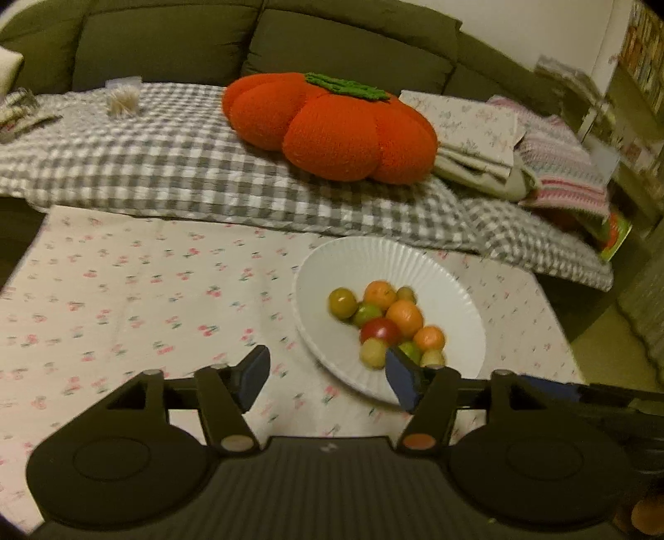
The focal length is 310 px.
How far off is the spot at 282,106 from the bare tablecloth at 137,290? 28.3 centimetres
Would you say the checked blanket at 166,166 or the sofa at 174,45 is farther from the camera? the sofa
What is the depth value of the plate at 452,299? 34.7 centimetres
What distance separates the plate at 452,299 from the orange pumpkin cushion at 332,124? 26.0 centimetres
Compared with the spot at 249,50, is the orange pumpkin cushion at 332,124 closer to the camera? yes
Which of the two, the bare tablecloth at 137,290 or the spot at 190,84, is further from the camera? the spot at 190,84
If I'm looking through this camera, how far away is the spot at 486,150? 54.6 centimetres
I want the one farther from the camera, the spot at 485,304 or the spot at 107,178. the spot at 485,304
